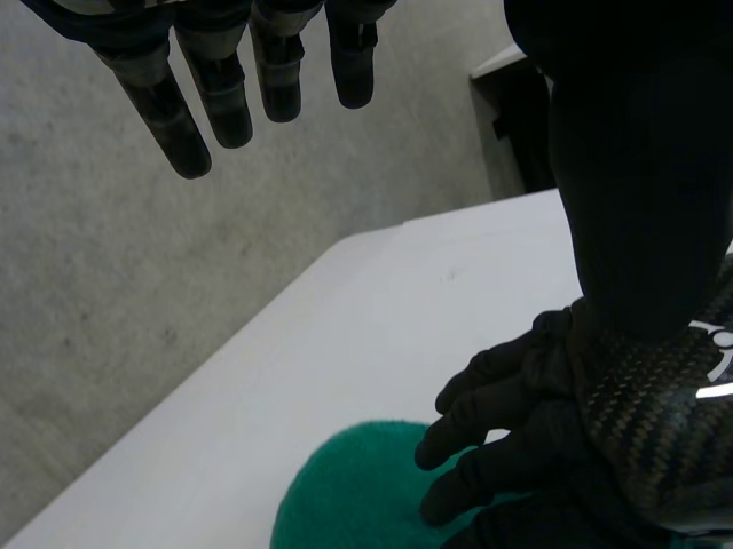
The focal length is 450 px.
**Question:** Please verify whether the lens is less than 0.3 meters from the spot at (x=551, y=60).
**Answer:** Yes

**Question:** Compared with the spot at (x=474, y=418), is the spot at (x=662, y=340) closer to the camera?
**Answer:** Yes

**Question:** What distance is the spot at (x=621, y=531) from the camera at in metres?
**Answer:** It's roughly 0.149 meters from the lens.

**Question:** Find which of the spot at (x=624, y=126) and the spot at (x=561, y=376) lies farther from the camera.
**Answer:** The farther one is the spot at (x=561, y=376).

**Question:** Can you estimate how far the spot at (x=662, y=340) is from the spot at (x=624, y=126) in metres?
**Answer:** approx 0.072 meters

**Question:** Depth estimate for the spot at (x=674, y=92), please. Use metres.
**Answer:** Its depth is about 0.116 meters.

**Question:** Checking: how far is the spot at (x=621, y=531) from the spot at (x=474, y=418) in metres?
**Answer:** Looks like 0.076 meters.

